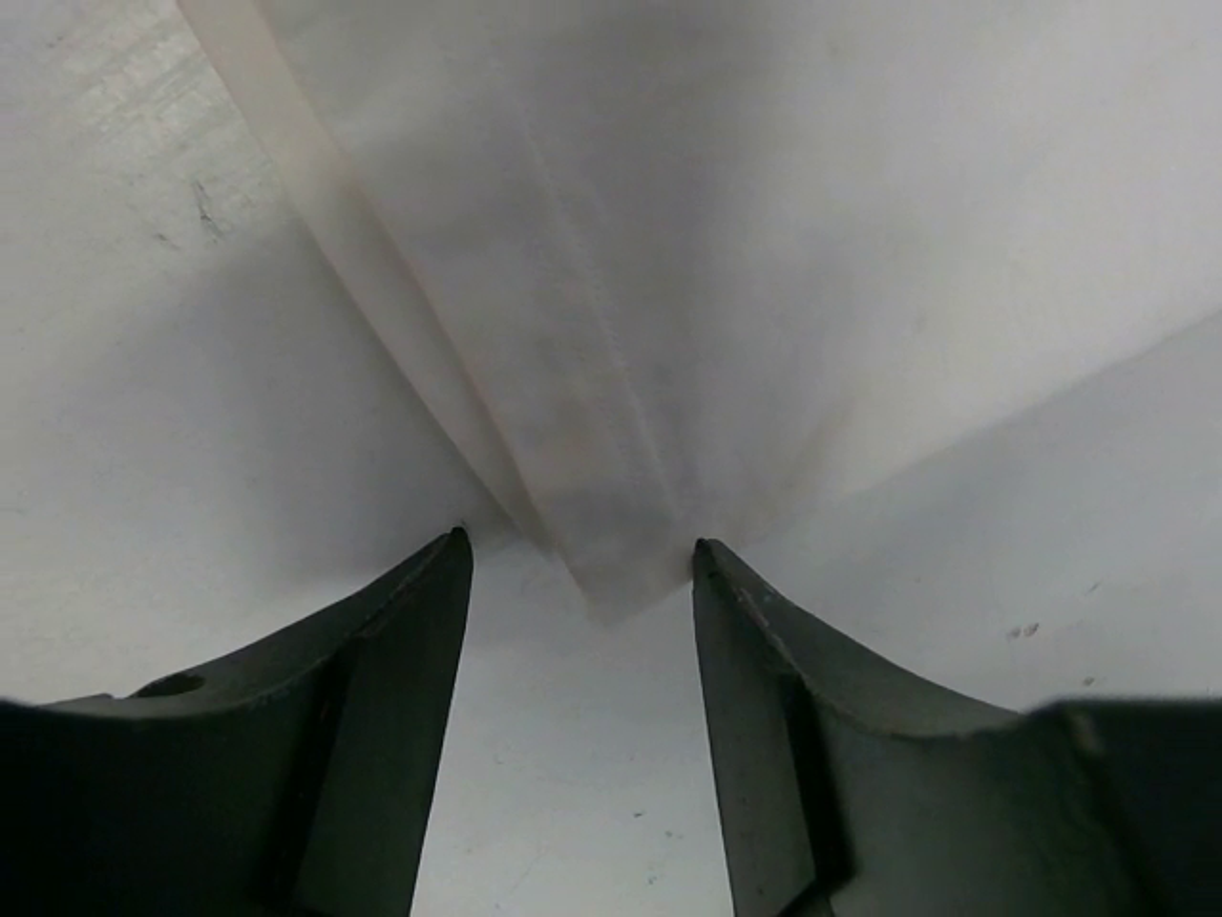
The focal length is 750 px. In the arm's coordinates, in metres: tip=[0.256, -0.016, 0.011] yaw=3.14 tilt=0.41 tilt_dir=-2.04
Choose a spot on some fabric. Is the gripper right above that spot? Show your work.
Fabric: at (701, 262)
Where the gripper would land: (573, 532)
Offset right in the image ≈ 0.023 m
Offset up in the image ≈ 0.055 m
Image right, in the arm's axes = (cos(yaw), sin(yaw)) = (cos(3.14), sin(3.14)) = (-1.000, 0.002)
Image up, in the arm's axes = (-sin(yaw), cos(yaw)) = (-0.002, -1.000)
Move = offset right × image right + offset up × image up = 0.023 × (-1.000, 0.002) + 0.055 × (-0.002, -1.000) = (-0.023, -0.055) m
New position = tip + move = (0.256, -0.016) + (-0.023, -0.055) = (0.233, -0.071) m
Distance to move = √((-0.023)² + (-0.055)²) = 0.060 m
Lined up (within 0.02 m)? 0.060 ≥ 0.02, so no
